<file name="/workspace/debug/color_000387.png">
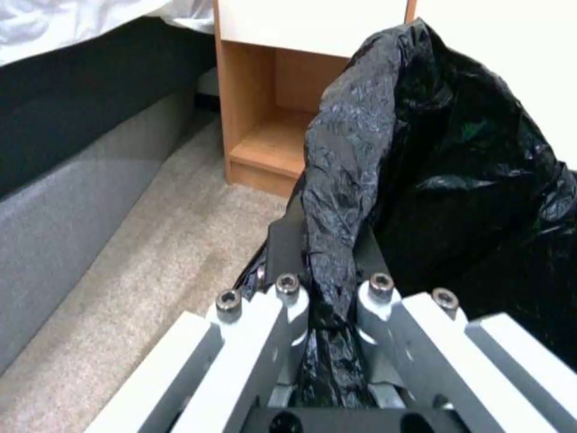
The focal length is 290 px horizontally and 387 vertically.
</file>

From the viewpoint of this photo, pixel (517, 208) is 19 centimeters away.
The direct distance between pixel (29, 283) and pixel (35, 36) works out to 27 centimeters.
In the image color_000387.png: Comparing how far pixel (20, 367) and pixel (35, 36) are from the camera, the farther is pixel (20, 367).
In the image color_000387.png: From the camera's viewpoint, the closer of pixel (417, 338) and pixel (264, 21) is pixel (417, 338).
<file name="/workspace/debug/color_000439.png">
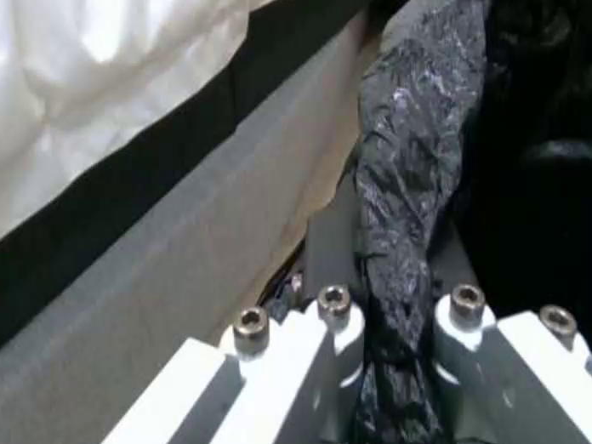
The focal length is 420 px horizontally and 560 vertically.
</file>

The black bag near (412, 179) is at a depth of 11 centimeters.
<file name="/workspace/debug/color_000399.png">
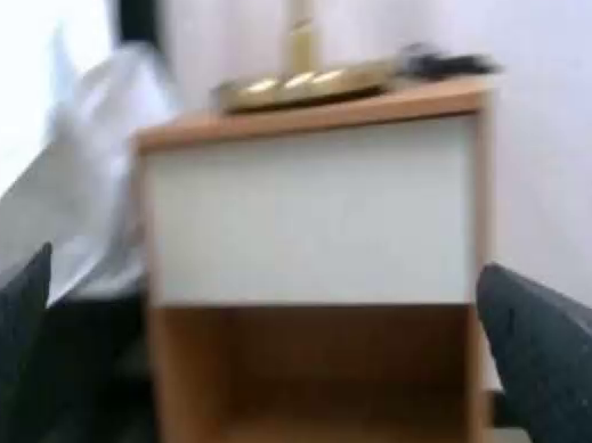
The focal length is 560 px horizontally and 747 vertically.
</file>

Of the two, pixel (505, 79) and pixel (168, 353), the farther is pixel (505, 79).
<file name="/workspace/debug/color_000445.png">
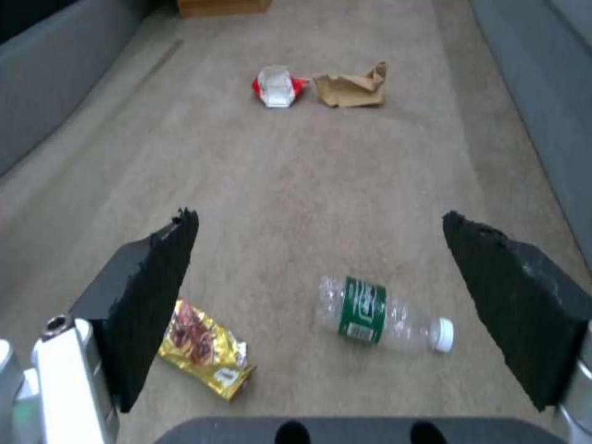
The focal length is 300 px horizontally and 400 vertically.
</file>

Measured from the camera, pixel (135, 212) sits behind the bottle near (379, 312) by 25 centimeters.
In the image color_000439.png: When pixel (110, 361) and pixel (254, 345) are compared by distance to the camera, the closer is pixel (254, 345).
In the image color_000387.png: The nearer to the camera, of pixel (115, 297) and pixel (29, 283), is pixel (29, 283).
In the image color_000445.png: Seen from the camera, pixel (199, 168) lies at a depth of 69 centimeters.
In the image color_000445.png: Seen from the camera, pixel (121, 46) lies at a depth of 119 centimeters.
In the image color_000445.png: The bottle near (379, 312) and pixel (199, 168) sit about 49 centimeters from each other.
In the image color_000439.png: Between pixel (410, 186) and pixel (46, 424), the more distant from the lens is pixel (46, 424).
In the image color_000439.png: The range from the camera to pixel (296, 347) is 8 centimeters.
